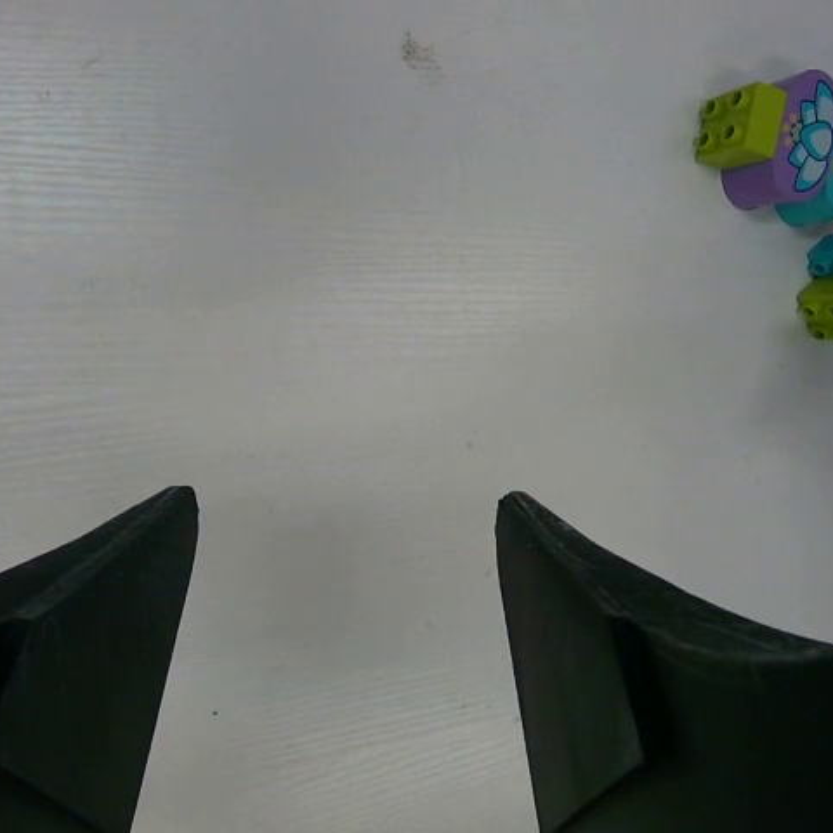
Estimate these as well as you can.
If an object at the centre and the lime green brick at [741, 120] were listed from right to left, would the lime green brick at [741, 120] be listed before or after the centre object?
before

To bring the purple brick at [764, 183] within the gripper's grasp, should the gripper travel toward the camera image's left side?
no

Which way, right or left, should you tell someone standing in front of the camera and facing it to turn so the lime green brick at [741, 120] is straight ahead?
left

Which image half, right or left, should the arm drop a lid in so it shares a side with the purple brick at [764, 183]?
right

